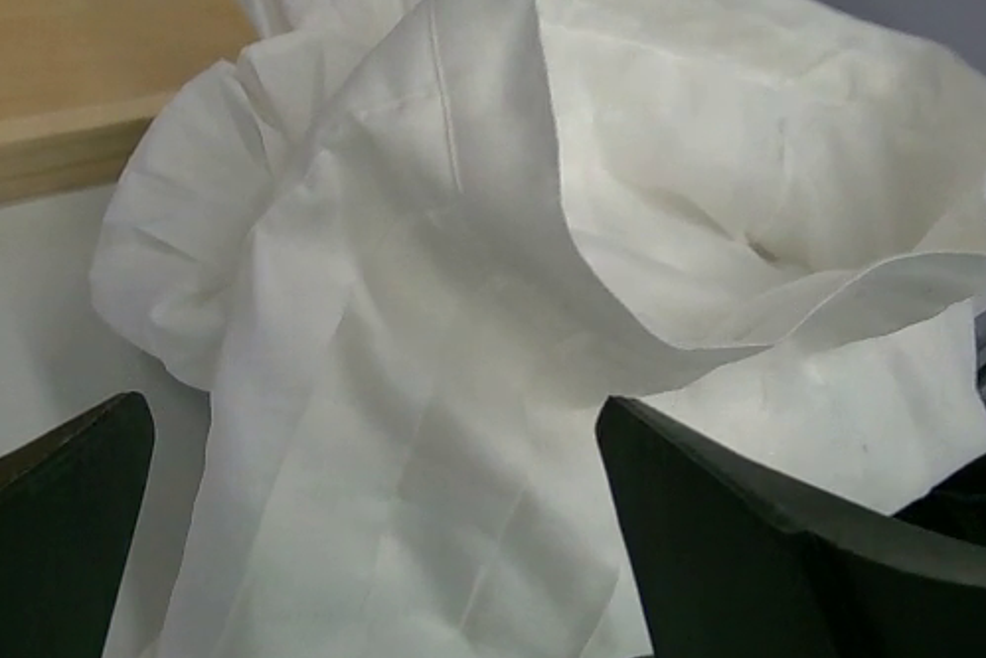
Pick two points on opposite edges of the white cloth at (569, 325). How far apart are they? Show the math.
Actual span ≈ 28.7 cm
Opposite edges: (152, 356), (968, 297)
Span in the image = sqrt((968 - 152)^2 + (356 - 297)^2) = 818 px
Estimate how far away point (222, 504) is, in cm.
26.3
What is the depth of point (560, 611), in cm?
31.5
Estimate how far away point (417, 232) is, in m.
0.258
